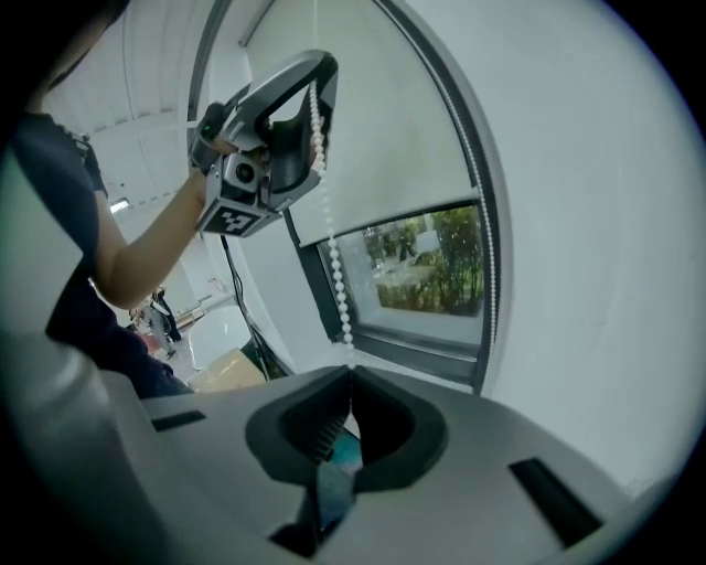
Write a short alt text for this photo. Grippers with a beaded cord by a window
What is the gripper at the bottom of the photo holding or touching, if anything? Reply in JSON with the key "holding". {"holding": "a string of white beads"}
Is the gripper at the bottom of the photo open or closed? Closed at the tips
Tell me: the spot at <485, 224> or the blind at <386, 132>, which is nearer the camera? the spot at <485, 224>
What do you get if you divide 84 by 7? Dividing 84 by 7 gives 12.
